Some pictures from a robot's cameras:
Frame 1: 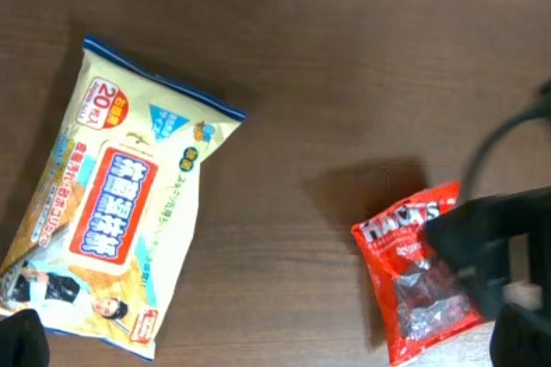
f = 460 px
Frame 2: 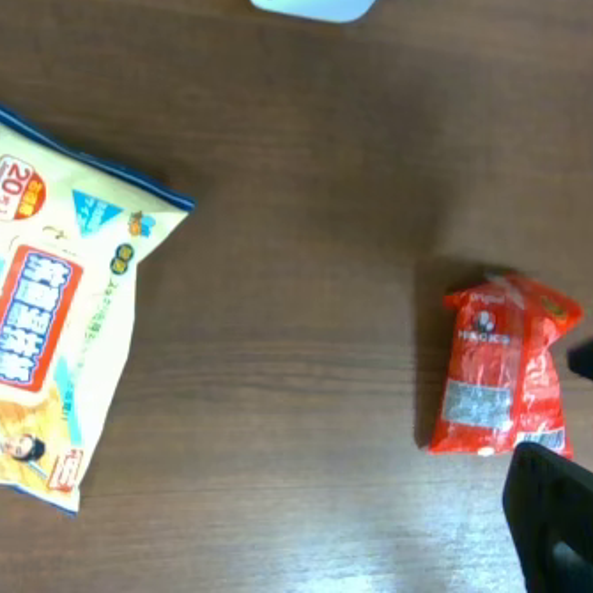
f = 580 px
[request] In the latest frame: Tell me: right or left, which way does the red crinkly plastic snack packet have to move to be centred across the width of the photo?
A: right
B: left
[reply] B
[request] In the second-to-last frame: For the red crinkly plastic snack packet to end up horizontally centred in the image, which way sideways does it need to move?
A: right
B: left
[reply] B
